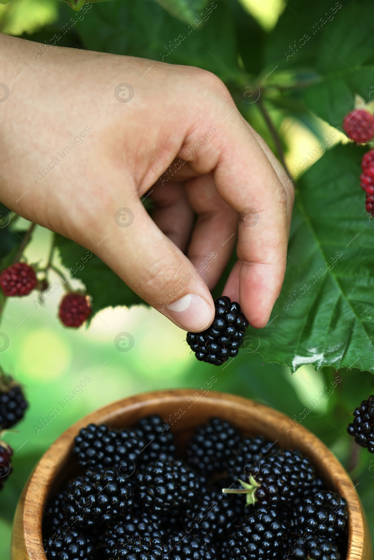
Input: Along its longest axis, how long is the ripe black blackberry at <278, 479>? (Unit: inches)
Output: It comes to about 1.1 in.
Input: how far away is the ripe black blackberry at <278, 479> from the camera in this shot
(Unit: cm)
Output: Close to 20.4 cm.
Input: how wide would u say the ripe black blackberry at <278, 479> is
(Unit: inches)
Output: About 0.7 in across.
